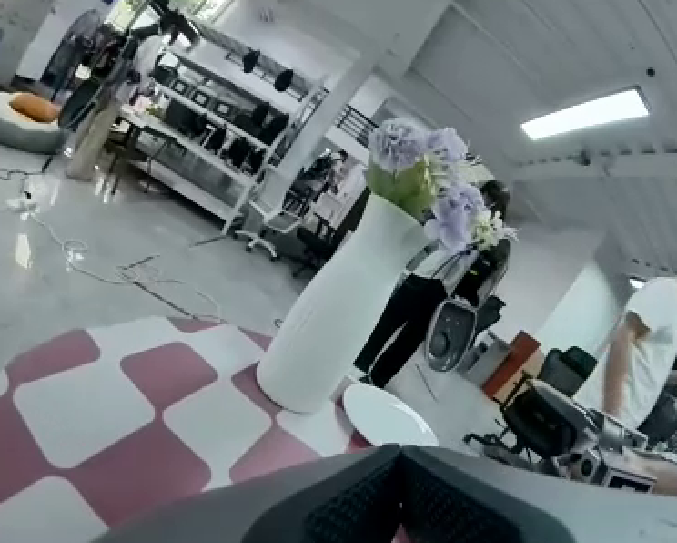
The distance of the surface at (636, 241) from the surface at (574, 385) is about 253 cm.
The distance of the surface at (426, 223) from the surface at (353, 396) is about 24 cm.
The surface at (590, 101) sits 121 cm from the camera.
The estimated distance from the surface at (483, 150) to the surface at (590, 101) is 213 cm.
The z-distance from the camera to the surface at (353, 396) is 34 cm.
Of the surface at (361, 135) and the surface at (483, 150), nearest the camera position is the surface at (483, 150).
